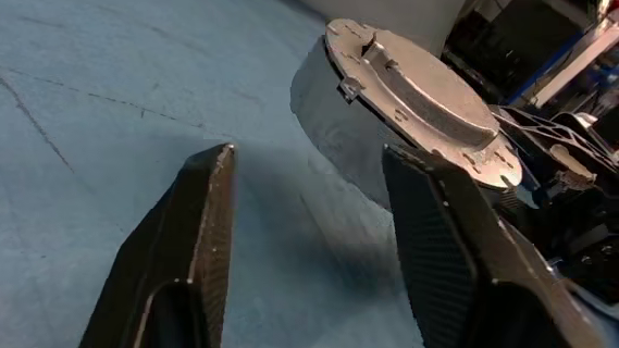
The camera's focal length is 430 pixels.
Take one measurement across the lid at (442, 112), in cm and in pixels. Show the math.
Actual size ≈ 10.0 cm
Edges: (324, 36), (520, 162)
Apparent size = √((520 - 324)² + (162 - 36)²) = 233 px
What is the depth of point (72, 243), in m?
0.116
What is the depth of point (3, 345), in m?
0.088
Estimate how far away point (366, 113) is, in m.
0.151
